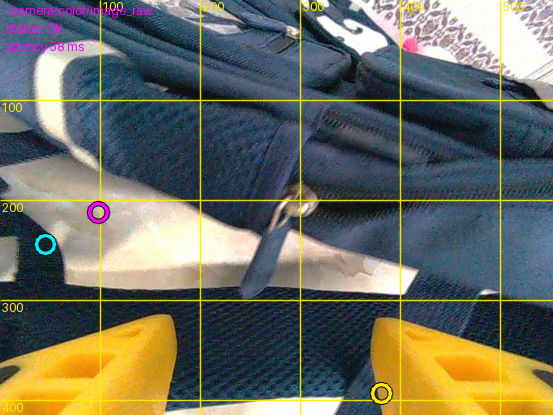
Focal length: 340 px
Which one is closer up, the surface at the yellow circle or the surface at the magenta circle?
The surface at the yellow circle

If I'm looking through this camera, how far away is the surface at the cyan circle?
~161 millimeters

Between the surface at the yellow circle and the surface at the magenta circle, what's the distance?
~165 millimeters

